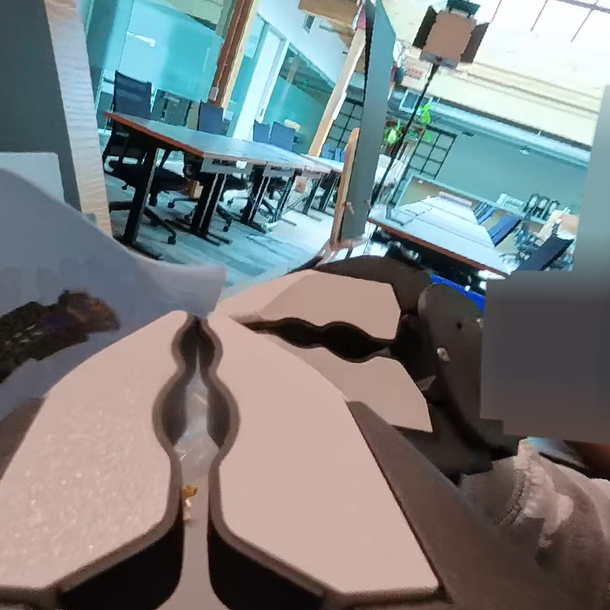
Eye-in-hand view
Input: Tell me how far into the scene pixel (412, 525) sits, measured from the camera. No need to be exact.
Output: 3 in
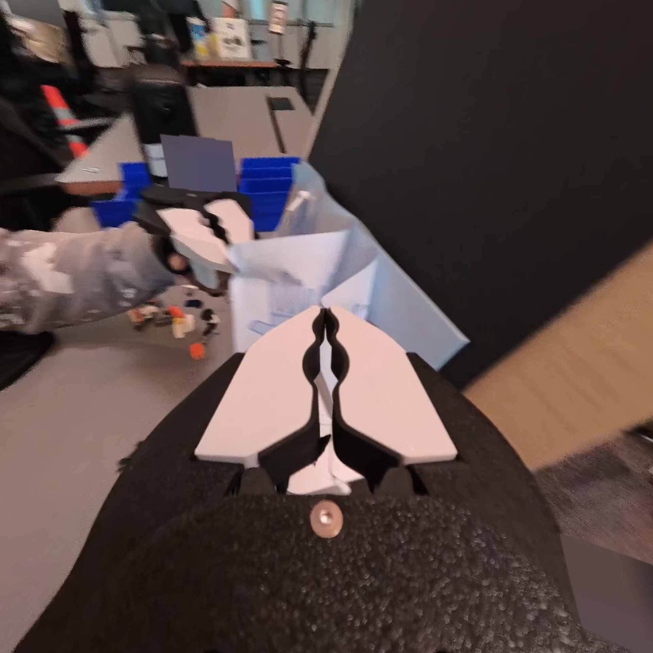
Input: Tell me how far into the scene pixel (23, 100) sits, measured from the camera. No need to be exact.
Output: 101 in
